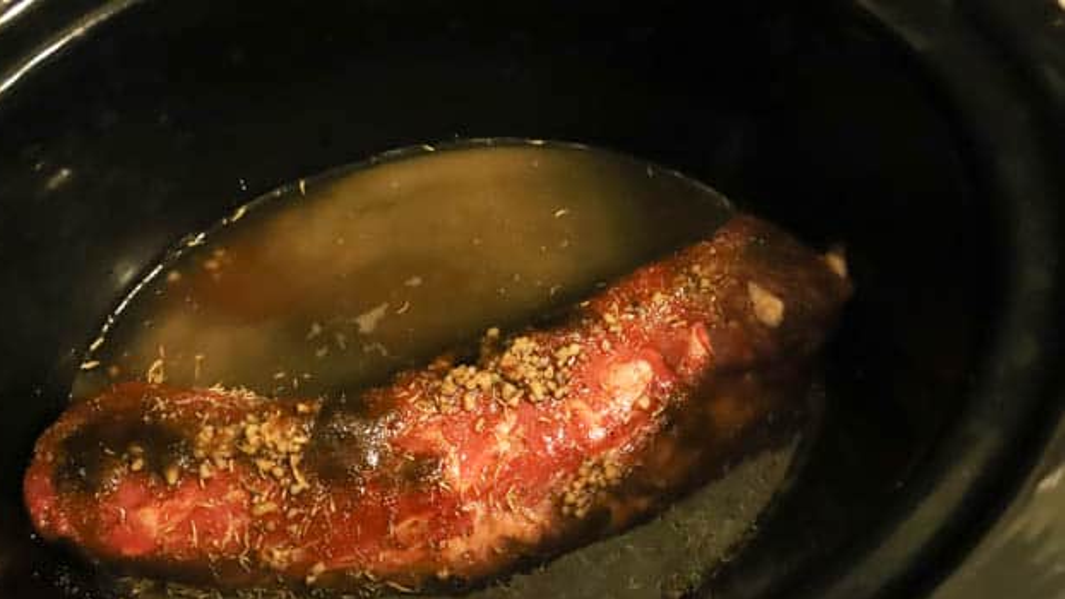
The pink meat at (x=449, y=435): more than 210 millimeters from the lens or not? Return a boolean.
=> true
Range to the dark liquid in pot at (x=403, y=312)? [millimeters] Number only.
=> 564
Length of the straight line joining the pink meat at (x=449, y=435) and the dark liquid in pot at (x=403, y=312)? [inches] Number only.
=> 3.4
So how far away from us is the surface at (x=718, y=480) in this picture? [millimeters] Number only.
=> 510
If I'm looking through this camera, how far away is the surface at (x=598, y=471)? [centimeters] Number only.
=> 49.4
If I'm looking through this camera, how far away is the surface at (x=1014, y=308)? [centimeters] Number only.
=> 41.9
